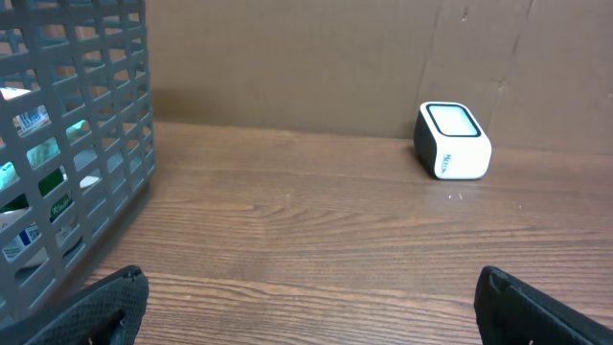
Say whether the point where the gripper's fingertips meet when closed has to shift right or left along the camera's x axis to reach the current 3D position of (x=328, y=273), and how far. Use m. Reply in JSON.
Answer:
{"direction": "right", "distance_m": 0.022}

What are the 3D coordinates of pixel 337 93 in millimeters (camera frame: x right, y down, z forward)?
(57, -152, 586)

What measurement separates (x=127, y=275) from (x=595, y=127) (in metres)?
0.777

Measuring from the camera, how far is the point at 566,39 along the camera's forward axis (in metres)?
0.509

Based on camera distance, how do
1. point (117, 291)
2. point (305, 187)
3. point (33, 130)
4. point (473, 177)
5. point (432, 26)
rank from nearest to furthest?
point (117, 291) < point (33, 130) < point (305, 187) < point (473, 177) < point (432, 26)

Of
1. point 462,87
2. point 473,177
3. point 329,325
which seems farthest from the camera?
point 462,87

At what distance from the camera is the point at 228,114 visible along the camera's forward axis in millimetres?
627

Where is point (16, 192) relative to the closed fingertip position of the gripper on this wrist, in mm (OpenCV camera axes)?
(-177, -23, 93)

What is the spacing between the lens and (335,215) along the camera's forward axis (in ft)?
1.311

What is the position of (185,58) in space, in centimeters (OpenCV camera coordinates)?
(-22.9, -21.5, 57.9)

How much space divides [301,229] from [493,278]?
0.304 m

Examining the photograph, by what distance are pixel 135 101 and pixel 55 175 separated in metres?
0.122

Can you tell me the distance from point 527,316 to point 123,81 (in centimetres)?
35.2

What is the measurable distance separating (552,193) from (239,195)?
466 mm

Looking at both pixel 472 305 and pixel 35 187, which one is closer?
pixel 472 305

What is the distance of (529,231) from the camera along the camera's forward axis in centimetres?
38.7

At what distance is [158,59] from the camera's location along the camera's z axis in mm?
585

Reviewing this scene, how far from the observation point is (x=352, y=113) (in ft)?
1.978

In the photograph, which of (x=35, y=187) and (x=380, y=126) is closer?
(x=35, y=187)

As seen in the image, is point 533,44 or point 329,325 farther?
point 533,44

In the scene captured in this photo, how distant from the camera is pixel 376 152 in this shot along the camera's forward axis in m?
0.555

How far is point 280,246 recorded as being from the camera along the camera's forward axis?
1.136ft

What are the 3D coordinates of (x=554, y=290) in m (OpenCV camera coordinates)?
(0.248, 0.117, 0.309)

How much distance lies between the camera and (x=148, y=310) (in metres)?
0.089

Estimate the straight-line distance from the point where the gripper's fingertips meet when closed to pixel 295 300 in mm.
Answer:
210

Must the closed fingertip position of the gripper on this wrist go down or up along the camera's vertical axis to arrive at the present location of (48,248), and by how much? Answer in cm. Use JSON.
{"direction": "down", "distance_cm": 2.0}

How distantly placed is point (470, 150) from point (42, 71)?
48.9cm
